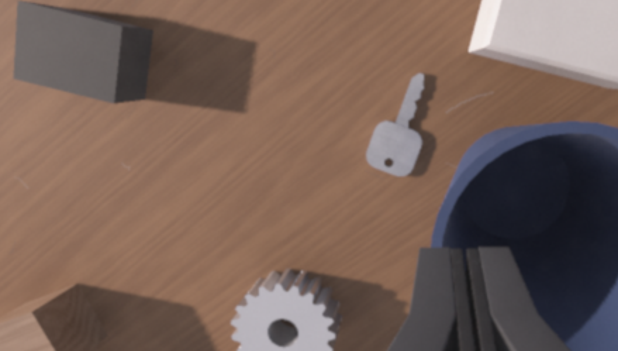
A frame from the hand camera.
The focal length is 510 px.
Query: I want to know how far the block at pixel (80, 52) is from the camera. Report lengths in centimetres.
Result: It's 21.4 cm away.
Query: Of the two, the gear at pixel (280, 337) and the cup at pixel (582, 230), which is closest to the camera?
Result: The cup, I think.
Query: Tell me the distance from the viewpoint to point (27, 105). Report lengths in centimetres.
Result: 24.9 cm, roughly.
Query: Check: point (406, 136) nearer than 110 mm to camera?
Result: No
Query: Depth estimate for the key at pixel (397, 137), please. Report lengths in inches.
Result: Somewhere near 8.3 in.
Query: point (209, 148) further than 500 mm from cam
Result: No
